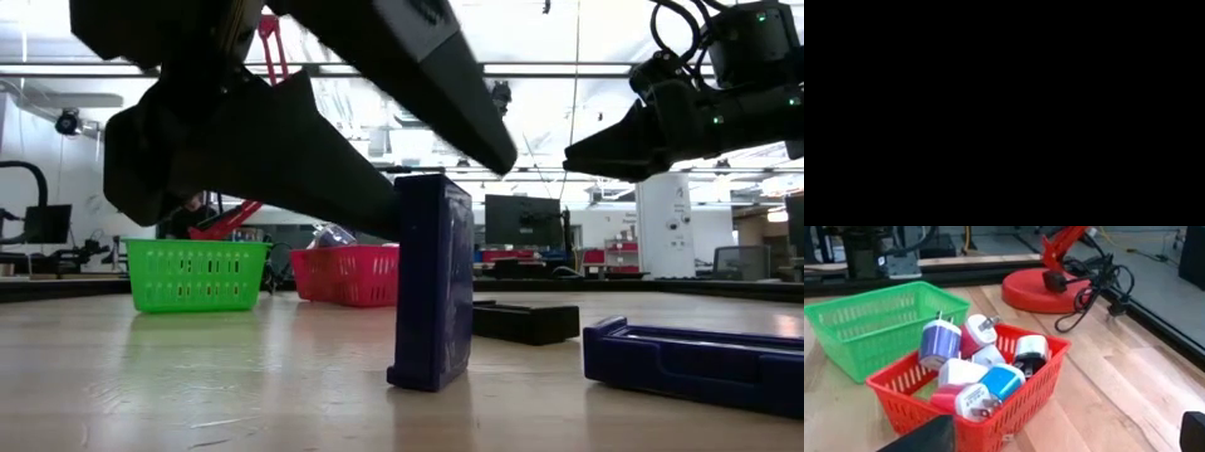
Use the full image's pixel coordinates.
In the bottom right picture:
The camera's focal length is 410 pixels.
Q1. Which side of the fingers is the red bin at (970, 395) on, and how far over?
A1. Approximately 6.1 centimetres to the left.

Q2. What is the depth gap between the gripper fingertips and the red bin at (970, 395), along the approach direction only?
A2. Around 16.4 centimetres to go.

